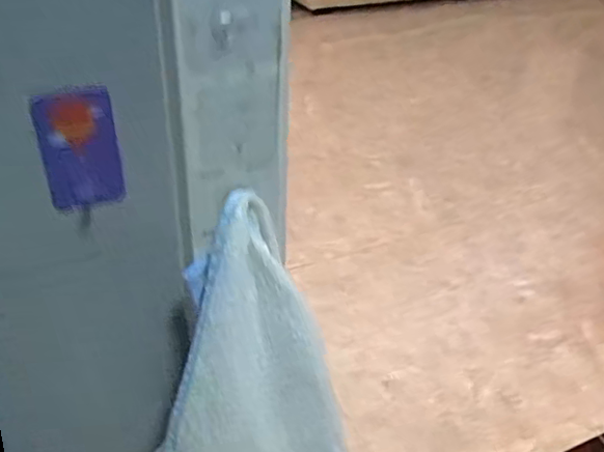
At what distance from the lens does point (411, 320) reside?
5.435ft

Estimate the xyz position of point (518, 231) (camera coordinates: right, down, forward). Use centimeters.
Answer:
(68.3, 1.8, 200.6)

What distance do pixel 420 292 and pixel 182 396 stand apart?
54.85 inches

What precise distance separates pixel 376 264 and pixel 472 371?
1.418 feet

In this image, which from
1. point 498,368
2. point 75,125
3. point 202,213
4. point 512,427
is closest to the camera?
point 75,125

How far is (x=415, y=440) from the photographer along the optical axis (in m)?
1.35

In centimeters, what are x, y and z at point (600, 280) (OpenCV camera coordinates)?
(85.6, 15.6, 182.3)

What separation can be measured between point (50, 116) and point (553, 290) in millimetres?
1696

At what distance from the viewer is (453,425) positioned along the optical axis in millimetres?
1390

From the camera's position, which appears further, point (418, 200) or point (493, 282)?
point (418, 200)

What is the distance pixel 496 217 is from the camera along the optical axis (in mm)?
2071

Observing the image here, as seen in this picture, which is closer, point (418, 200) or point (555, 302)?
point (555, 302)

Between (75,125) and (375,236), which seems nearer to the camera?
(75,125)

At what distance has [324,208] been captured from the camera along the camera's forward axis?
2069mm

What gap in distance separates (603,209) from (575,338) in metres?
0.72

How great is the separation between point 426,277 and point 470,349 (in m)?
0.27

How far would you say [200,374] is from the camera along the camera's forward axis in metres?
0.40

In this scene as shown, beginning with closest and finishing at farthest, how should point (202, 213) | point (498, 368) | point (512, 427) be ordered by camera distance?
point (202, 213)
point (512, 427)
point (498, 368)

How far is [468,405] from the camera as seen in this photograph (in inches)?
56.60

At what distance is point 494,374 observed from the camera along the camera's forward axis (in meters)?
1.52

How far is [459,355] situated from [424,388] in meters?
0.15

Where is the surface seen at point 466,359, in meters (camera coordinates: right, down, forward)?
(0.404, 0.327, 1.559)

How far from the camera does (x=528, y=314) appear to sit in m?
1.69
